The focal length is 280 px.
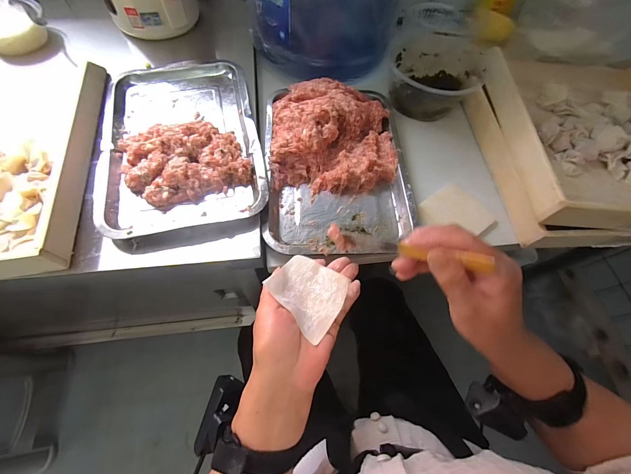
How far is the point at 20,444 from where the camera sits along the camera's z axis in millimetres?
760

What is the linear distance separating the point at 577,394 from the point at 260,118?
1.716 feet

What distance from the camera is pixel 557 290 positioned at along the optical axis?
1.006 m

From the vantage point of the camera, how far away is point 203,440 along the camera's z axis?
0.904ft

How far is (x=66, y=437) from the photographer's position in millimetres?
847

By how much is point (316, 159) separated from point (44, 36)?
0.525 meters

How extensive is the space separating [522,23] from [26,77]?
88.5 cm

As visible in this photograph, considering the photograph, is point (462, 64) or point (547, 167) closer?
point (547, 167)

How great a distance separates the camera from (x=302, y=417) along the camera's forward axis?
0.258m

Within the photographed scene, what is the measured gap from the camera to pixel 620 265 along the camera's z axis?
81.2 cm

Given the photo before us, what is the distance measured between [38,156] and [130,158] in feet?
0.338

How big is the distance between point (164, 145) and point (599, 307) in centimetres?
123.8

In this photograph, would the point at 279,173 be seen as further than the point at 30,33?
No

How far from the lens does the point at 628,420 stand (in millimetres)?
262

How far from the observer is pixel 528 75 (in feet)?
1.507

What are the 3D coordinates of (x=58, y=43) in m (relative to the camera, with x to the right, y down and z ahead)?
(-0.459, -0.345, 0.505)

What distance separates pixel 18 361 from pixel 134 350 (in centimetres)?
27.3

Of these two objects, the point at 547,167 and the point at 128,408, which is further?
the point at 128,408

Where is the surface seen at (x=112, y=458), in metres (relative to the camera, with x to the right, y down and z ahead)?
(-0.620, 0.677, 0.865)

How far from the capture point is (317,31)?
432 millimetres

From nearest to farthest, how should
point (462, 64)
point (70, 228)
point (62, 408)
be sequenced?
point (70, 228)
point (462, 64)
point (62, 408)

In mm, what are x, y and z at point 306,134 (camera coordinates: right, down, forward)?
(-13, -146, 404)

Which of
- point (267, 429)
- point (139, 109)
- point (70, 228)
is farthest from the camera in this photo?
point (139, 109)
